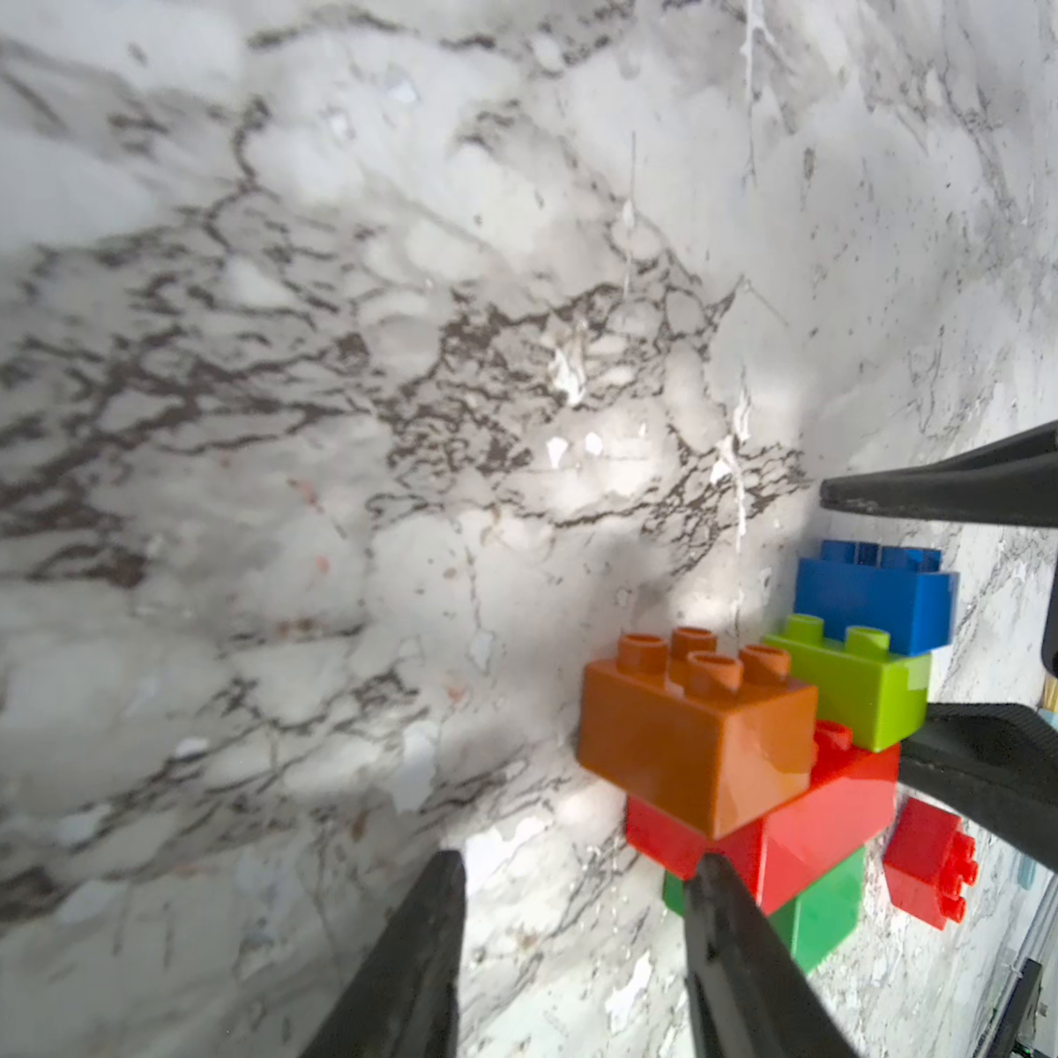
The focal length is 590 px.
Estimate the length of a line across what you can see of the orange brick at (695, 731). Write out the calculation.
Actual size ≈ 4.3 cm
Opposite edges: (582, 703), (813, 760)
Size in the image = √((813 - 582)² + (760 - 703)²) = 238 px
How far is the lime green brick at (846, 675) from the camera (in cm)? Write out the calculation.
Actual size ≈ 4.1 cm
Opposite edges: (770, 635), (924, 717)
Size in the image = √((924 - 770)² + (717 - 635)²) = 174 px
Depth = focal length · actual size / size in the image = 590 · 4.1 / 174 = 13.9 cm
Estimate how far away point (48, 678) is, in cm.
6.5
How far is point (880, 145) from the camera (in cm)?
17.5
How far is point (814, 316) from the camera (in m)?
0.16
